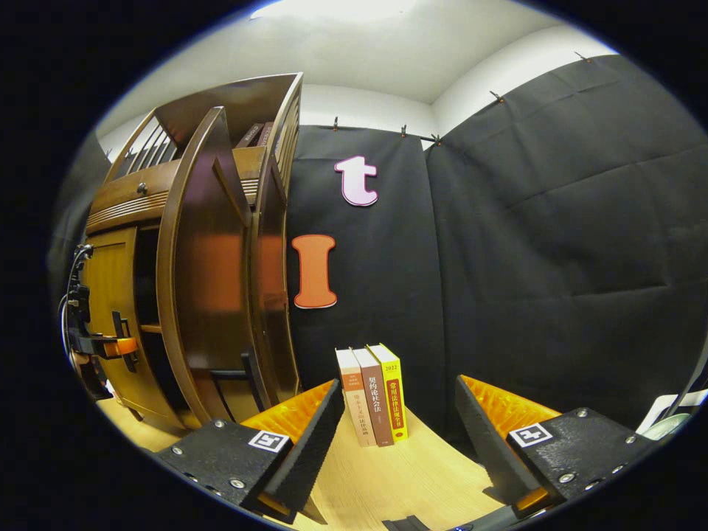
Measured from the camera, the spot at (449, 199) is 40.8 inches away.
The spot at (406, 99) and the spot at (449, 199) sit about 81.5 inches from each other.
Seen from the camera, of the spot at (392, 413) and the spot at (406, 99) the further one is the spot at (406, 99).
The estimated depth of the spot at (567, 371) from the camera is 16.6 inches.
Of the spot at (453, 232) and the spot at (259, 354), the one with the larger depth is the spot at (453, 232).
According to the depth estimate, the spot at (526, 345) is 23.6 inches from the camera.
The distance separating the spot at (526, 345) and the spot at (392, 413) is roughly 21.0 inches.
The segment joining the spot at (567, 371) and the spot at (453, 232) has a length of 33.0 inches.
